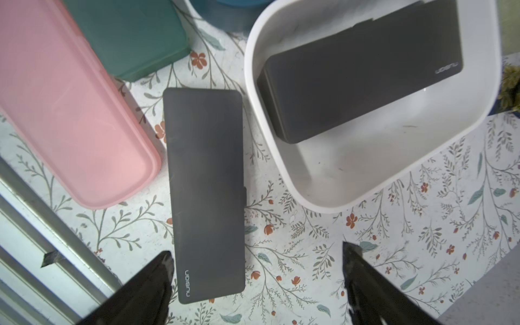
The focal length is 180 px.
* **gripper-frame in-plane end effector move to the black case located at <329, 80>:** Right 0.063m; up 0.074m
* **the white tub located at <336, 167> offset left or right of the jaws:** Right 0.096m
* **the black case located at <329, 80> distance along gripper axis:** 0.114m
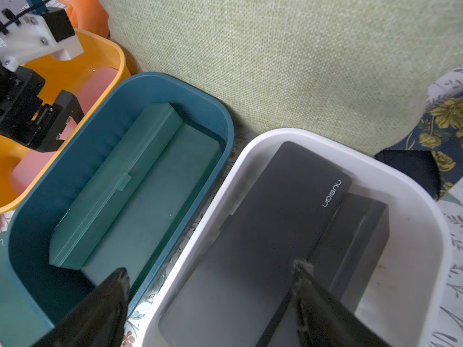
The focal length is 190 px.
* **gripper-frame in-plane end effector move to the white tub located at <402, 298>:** Right 0.151m; down 0.065m
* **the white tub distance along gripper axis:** 0.033m
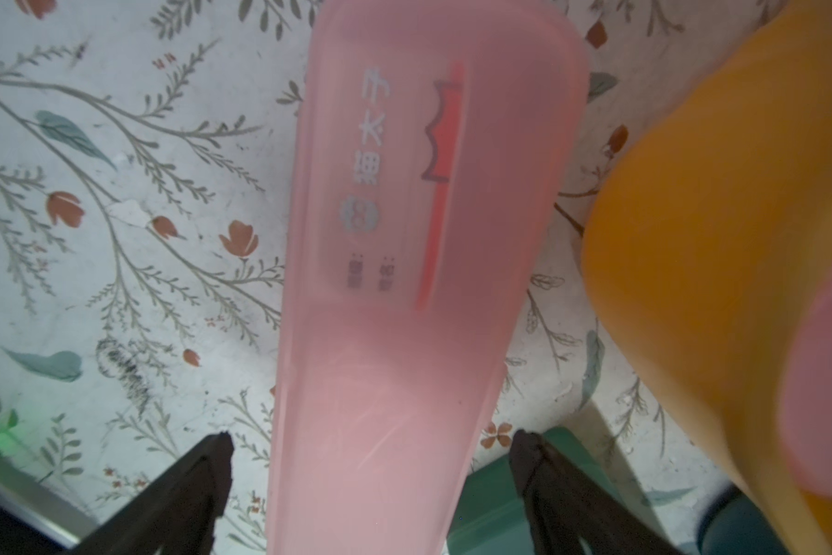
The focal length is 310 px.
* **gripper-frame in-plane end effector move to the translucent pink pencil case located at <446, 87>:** Right 0.017m; up 0.092m
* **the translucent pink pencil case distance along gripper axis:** 0.030m
